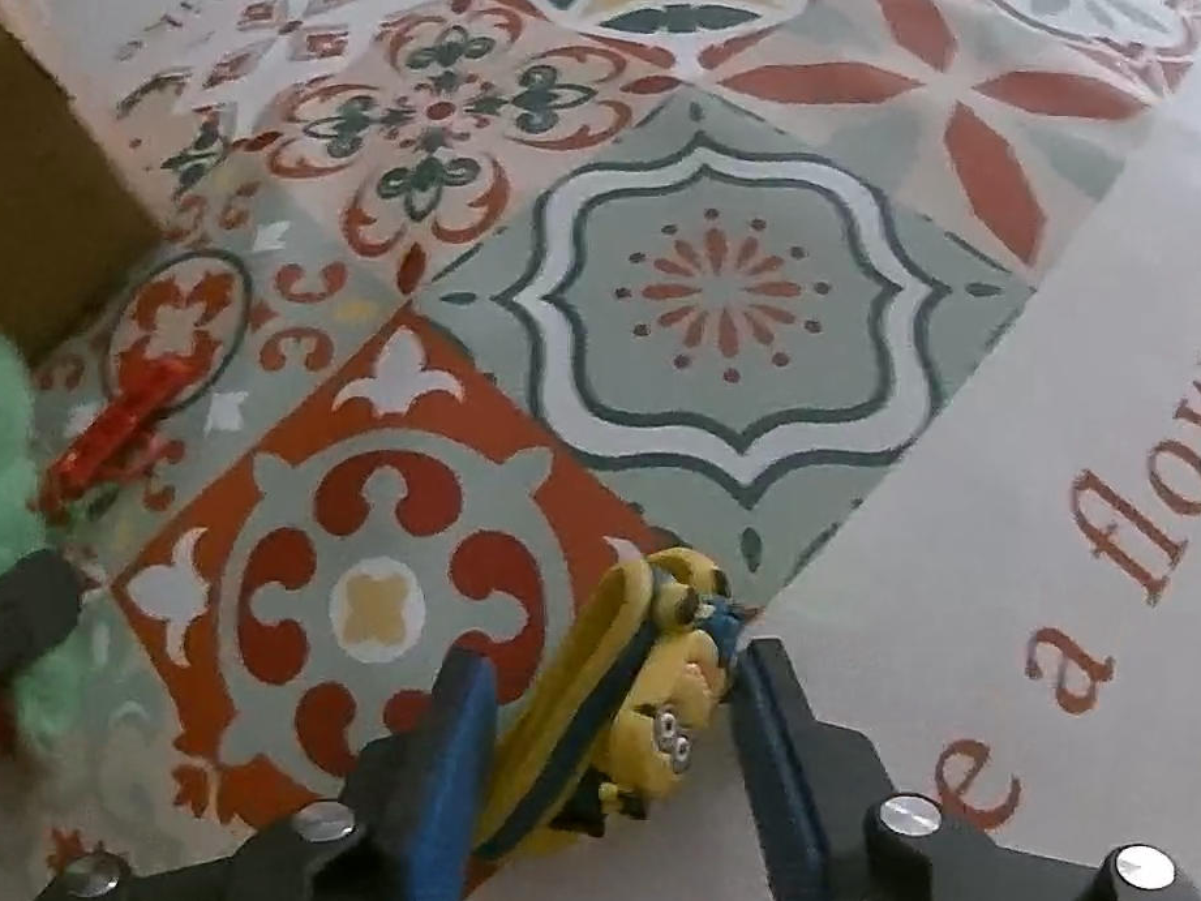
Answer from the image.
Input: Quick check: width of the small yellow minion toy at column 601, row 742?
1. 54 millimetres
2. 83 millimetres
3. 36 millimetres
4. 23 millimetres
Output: 4
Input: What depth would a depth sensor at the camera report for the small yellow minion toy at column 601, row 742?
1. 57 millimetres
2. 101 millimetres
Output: 2
